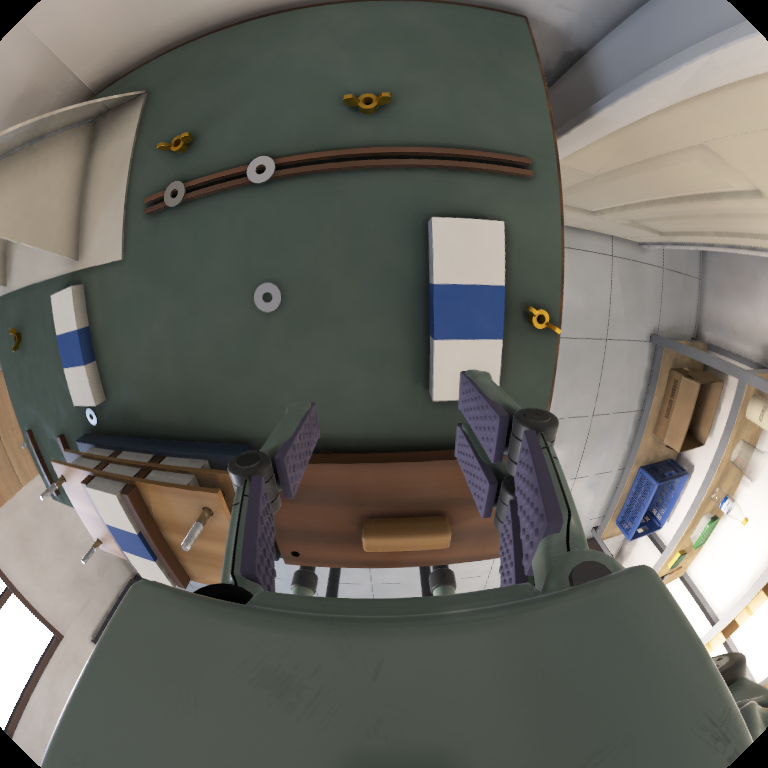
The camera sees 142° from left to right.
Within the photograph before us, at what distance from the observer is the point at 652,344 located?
1.052m

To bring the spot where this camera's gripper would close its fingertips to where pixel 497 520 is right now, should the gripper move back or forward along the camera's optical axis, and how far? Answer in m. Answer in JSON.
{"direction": "back", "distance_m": 0.029}

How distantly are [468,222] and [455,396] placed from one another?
0.133m

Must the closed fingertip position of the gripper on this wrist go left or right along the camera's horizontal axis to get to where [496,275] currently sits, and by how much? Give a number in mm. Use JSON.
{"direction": "right", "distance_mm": 81}

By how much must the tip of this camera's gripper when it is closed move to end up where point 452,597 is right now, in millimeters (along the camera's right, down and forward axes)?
(8, 10, -91)

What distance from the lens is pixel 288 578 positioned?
1542 millimetres

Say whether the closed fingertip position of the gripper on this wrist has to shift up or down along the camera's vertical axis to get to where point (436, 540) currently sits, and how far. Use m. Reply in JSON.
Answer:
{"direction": "down", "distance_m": 0.118}

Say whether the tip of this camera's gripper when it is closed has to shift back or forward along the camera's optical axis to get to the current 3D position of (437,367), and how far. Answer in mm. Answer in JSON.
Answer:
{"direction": "forward", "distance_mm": 104}

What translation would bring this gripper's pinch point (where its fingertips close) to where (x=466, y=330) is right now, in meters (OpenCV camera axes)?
(0.059, -0.061, 0.094)

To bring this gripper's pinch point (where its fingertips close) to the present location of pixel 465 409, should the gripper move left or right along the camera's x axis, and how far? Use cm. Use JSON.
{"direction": "right", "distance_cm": 3.3}

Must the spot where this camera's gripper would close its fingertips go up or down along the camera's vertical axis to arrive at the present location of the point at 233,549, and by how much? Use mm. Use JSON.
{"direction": "down", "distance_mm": 17}

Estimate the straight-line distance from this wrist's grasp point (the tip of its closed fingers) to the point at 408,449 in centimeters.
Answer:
15.8

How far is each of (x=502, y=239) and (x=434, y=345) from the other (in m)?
0.096

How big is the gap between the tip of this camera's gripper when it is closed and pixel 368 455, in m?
0.143

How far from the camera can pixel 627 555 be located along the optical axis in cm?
144.9

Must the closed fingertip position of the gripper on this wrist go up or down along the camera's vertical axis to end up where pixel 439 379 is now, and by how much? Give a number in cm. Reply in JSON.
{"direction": "up", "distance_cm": 2.5}

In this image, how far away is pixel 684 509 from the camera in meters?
1.040

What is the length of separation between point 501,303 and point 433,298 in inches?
2.06

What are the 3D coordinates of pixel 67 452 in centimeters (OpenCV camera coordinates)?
(-39.3, 8.5, 23.5)

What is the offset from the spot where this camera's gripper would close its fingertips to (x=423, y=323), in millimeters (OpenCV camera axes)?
(29, -69, 113)
